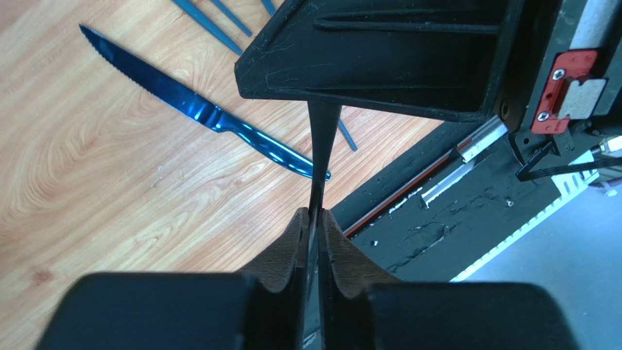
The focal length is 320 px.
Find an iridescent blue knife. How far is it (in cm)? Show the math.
Pixel: (212, 116)
Edges: (186, 116), (199, 95)
Apparent size = sqrt((199 - 186)^2 + (116 - 95)^2) = 25 px
Real size: about 1.9 cm
Distance from the camera = focal length * real size / apparent size = 320 * 1.9 / 25 = 24.3 cm
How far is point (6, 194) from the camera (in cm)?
24.5
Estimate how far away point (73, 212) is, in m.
0.258
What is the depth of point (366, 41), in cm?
9.2
